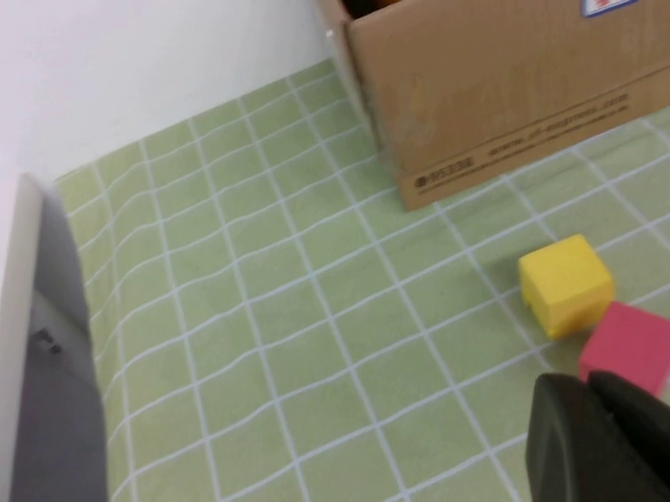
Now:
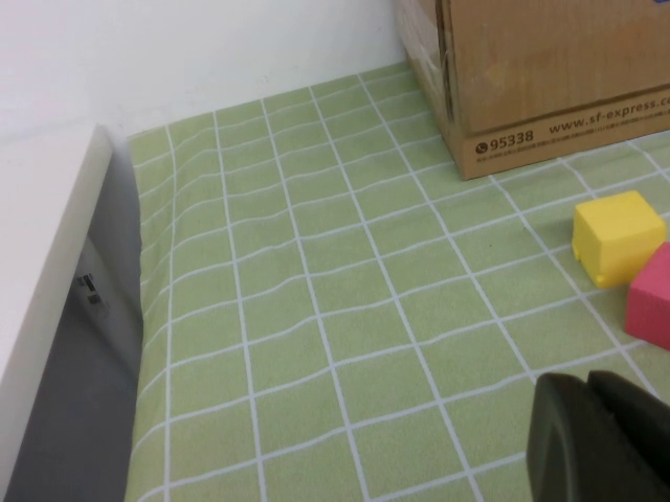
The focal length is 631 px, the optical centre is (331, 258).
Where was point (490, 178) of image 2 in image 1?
[435, 206]
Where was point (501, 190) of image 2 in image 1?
[447, 223]
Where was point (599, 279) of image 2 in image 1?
[550, 332]
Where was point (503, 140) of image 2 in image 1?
[442, 171]
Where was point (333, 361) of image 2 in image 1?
[296, 455]
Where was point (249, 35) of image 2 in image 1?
[162, 58]
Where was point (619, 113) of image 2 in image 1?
[559, 124]
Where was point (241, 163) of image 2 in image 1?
[178, 207]
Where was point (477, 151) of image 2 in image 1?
[417, 185]
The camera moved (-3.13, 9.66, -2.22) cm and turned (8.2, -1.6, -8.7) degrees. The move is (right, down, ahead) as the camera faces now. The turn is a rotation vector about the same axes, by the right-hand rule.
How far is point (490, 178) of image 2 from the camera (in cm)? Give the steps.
Same point in image 1: (435, 206)
Lens distortion: small
Without the rotation = (435, 206) rotated by (-8.2, 1.6, 8.7) degrees = (453, 314)
Shift in y = 314 - 178 = 136 px
Pixels from centre = 314 - 258 = 56 px
Depth = (focal length × move down - pixels from centre × move ahead) / shift = (631 × 9.66 - 56 × (-2.22)) / 136 = (6095.46 - (-124.32)) / 136 = 6219.78 / 136 = 45.7 cm
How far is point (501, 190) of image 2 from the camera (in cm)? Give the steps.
Same point in image 1: (447, 223)
Lens distortion: small
Without the rotation = (447, 223) rotated by (-8.2, 1.6, 8.7) degrees = (463, 333)
Shift in y = 333 - 190 = 143 px
Pixels from centre = 333 - 258 = 75 px
Depth = (focal length × move down - pixels from centre × move ahead) / shift = (631 × 9.66 - 75 × (-2.22)) / 143 = (6095.46 - (-166.5)) / 143 = 6261.96 / 143 = 43.8 cm
